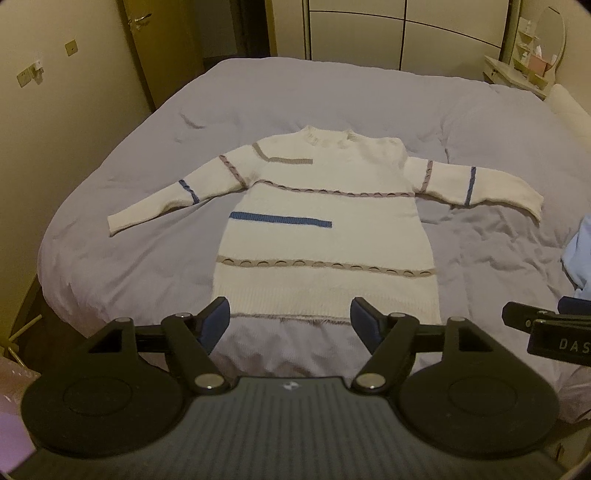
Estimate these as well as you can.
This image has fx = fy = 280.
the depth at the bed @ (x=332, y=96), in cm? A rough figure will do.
Depth: 99 centimetres.
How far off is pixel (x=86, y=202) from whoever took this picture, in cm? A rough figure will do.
Somewhere near 67 centimetres.
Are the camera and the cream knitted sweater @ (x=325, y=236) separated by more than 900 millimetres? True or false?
false
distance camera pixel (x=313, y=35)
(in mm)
Maybe 1930 millimetres.
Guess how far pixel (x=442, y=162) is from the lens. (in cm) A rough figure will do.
74 centimetres or so.
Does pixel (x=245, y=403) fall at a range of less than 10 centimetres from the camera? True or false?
true
